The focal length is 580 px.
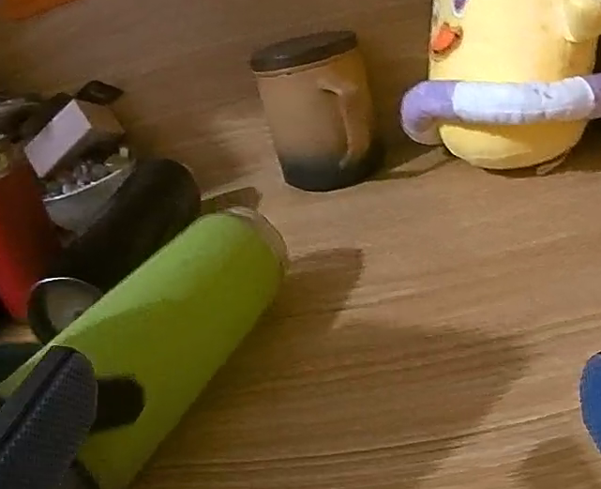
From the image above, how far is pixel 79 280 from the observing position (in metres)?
0.295

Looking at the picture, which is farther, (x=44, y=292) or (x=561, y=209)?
(x=561, y=209)

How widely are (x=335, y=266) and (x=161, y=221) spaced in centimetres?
12.0

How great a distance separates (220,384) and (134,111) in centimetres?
34.9

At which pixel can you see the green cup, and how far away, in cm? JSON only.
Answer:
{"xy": [167, 328], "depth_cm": 23.8}

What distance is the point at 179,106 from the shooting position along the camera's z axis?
0.535 metres

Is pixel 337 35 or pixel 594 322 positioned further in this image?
pixel 337 35

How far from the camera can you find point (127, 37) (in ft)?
1.663

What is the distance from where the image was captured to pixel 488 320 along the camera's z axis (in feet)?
0.890

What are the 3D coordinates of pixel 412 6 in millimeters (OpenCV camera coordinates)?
(97, -209, 474)

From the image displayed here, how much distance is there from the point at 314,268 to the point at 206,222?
3.27 inches

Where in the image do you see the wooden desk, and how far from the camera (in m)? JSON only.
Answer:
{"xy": [439, 461], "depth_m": 0.204}

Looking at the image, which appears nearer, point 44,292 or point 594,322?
point 594,322

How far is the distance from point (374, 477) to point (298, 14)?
40.7 centimetres

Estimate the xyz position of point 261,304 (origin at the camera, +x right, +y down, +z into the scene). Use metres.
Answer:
(-0.020, 0.031, 0.298)

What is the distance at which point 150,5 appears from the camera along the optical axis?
19.35 inches

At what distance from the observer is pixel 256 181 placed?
1.729 ft

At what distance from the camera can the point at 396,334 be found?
0.282 m

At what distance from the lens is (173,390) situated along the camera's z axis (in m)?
0.229
